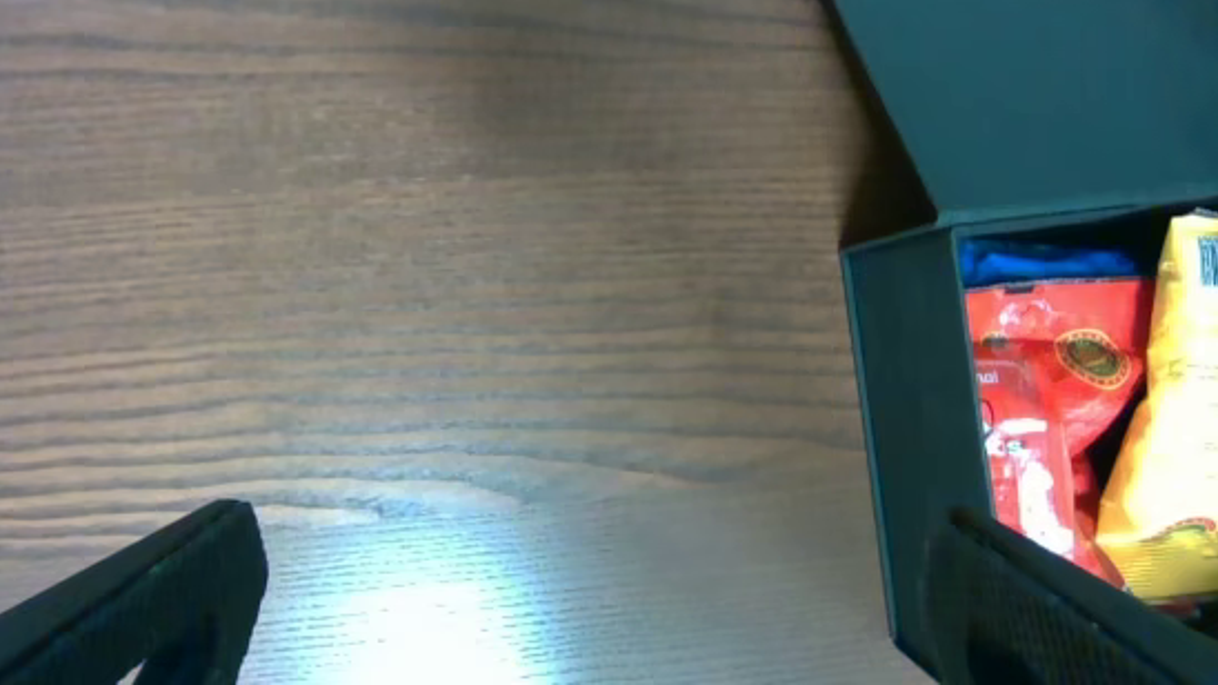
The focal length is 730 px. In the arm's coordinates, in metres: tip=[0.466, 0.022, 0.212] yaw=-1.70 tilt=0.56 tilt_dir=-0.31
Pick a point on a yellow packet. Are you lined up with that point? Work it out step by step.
Yellow packet: at (1192, 528)
Where the gripper would land: (528, 409)
Gap right in the image ≈ 0.268 m
Gap up in the image ≈ -0.044 m
Image right, in the arm's axes = (cos(yaw), sin(yaw)) = (cos(-1.70), sin(-1.70)) = (-0.129, -0.992)
Image up, in the arm's axes = (-sin(yaw), cos(yaw)) = (0.992, -0.129)
Move = gap right × image right + gap up × image up = 0.268 × (-0.129, -0.992) + (-0.044) × (0.992, -0.129) = (-0.078, -0.260) m
Goal = tip + move = (0.466, 0.022) + (-0.078, -0.260) = (0.388, -0.238) m
Length of the move = √((-0.078)² + (-0.260)²) = 0.271 m
Lined up (within 0.02 m)? 0.271 ≥ 0.02, so no
